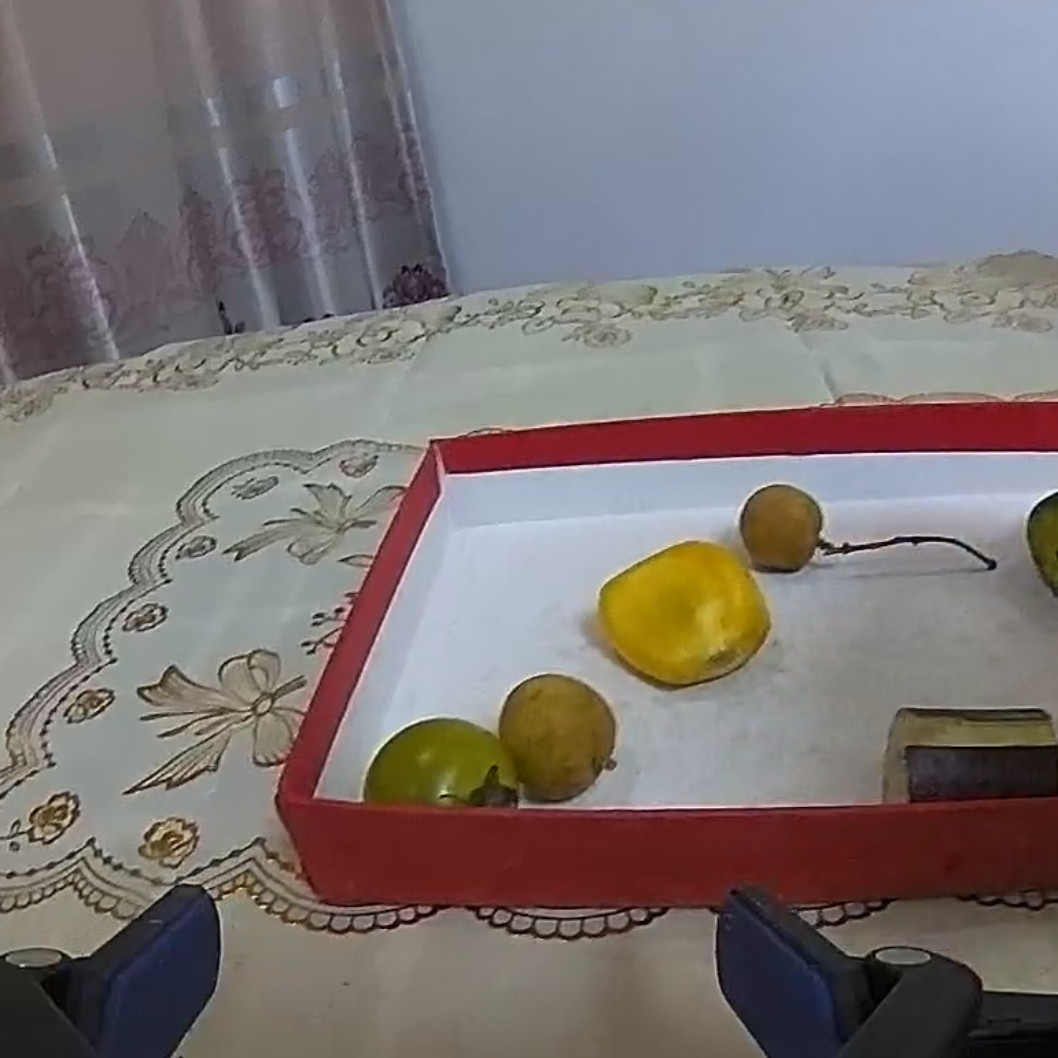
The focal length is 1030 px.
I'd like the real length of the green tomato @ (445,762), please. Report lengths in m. It's 0.031 m long.
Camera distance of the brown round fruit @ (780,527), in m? 0.303 m, roughly.
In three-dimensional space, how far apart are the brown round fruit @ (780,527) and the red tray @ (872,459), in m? Around 0.063 m, point to point.
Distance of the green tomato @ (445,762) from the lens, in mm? The green tomato @ (445,762) sits about 223 mm away.
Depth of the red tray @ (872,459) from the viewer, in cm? About 33.6 cm from the camera.
